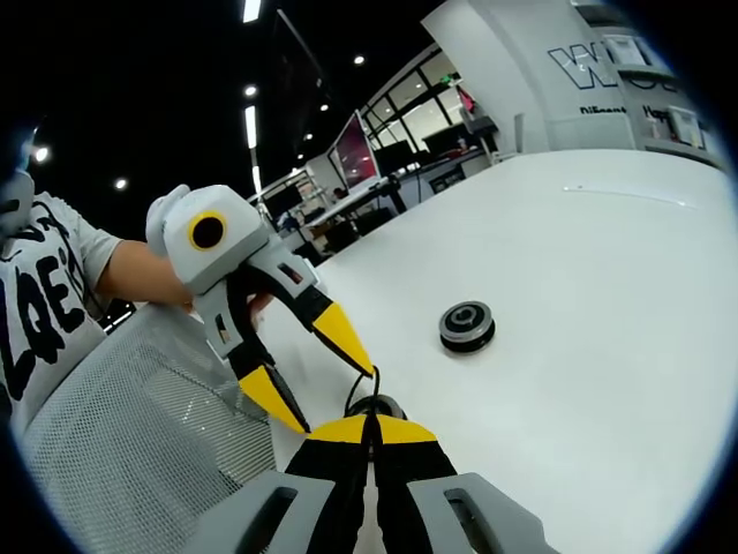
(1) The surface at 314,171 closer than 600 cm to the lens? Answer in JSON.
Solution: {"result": true}
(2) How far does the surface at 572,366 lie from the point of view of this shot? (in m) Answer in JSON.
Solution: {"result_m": 0.108}
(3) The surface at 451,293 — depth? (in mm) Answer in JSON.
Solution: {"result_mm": 241}
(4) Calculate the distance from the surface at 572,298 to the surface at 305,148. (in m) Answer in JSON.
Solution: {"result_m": 4.891}
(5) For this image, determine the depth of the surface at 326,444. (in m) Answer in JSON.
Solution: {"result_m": 0.073}
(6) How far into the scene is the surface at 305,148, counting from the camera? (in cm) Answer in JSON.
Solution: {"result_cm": 391.3}
